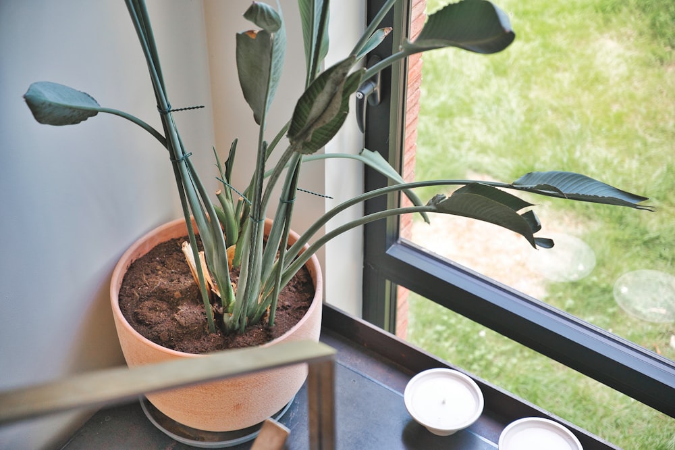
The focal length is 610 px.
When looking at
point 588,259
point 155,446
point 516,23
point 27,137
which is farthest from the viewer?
point 588,259

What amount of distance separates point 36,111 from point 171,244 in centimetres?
54

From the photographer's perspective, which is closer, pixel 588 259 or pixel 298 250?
pixel 298 250

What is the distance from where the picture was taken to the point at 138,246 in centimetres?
124

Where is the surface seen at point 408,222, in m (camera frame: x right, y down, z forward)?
(0.19, -0.01, 1.62)

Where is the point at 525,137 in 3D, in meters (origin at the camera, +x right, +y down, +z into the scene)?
(0.51, -0.24, 1.66)

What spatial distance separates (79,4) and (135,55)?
149 millimetres

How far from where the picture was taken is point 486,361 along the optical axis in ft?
6.07

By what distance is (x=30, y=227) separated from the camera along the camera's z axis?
103 cm

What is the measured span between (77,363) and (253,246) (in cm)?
49

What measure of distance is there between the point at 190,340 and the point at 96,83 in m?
0.49

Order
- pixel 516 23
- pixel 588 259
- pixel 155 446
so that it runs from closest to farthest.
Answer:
pixel 155 446, pixel 516 23, pixel 588 259

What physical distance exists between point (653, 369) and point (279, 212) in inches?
32.2

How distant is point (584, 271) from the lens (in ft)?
5.46

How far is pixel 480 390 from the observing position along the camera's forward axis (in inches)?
50.1

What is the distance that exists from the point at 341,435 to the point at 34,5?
3.07 ft

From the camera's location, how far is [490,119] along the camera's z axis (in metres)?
1.73

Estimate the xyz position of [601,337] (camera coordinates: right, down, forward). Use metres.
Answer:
(0.56, 0.24, 1.29)

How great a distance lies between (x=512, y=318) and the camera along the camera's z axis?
1.37 meters

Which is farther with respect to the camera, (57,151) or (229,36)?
(229,36)

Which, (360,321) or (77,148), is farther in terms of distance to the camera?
(360,321)

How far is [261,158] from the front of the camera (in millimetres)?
896

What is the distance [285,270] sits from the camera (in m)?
1.10
